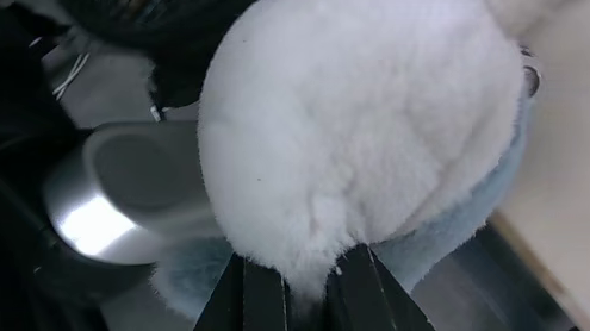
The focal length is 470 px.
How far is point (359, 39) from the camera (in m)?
0.074
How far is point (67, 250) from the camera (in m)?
0.258
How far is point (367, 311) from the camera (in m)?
0.069
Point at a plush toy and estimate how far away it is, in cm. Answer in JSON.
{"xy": [366, 100], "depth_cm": 7.5}
